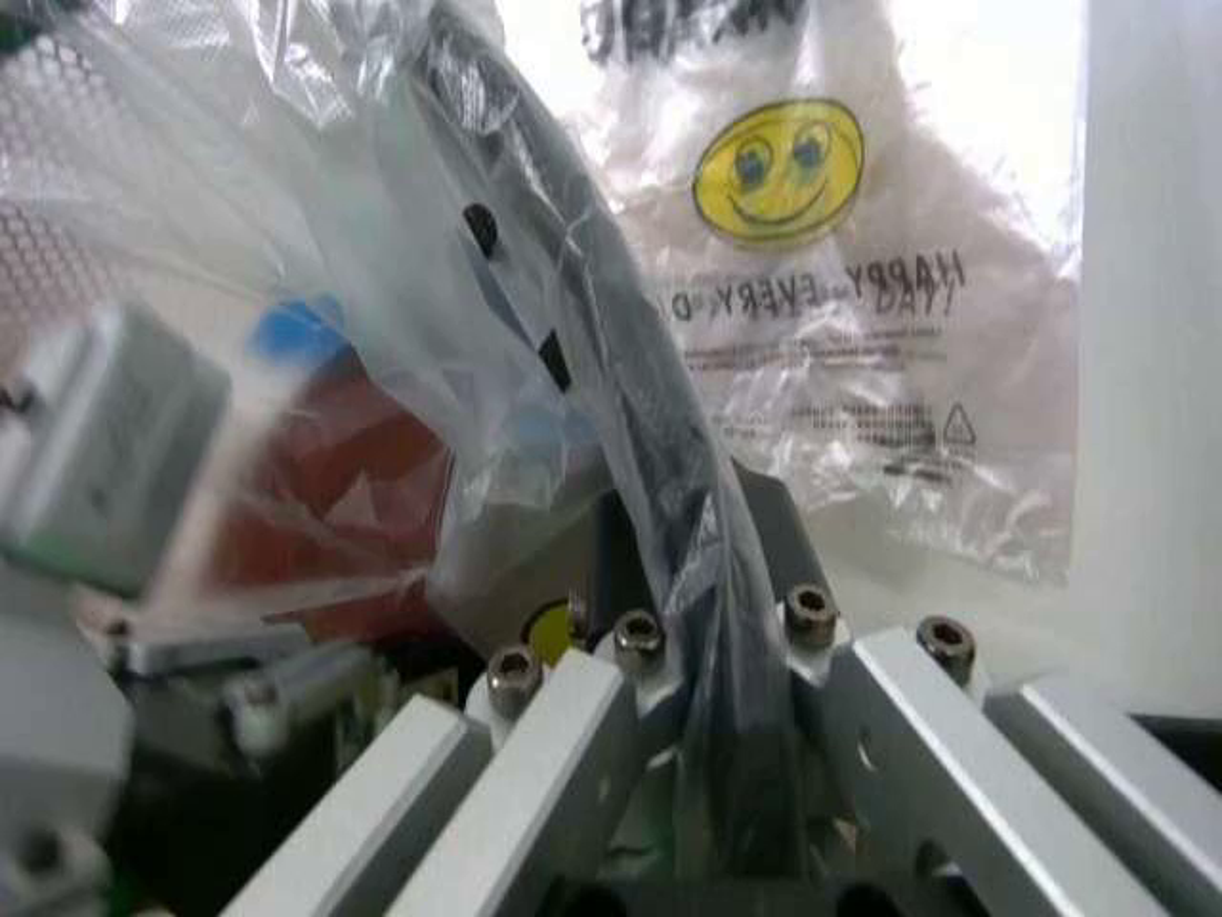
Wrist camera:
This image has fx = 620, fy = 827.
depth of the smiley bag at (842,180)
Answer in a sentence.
The smiley bag at (842,180) is at a depth of 14.3 inches.
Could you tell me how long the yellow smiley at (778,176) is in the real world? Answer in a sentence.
The span of the yellow smiley at (778,176) along its longest direction is 4.0 inches.
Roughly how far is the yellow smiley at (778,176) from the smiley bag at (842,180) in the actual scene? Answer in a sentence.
The actual distance between the yellow smiley at (778,176) and the smiley bag at (842,180) is close to 1.6 inches.
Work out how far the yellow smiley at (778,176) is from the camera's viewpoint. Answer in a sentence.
The photo places the yellow smiley at (778,176) at a depth of 15.2 inches.
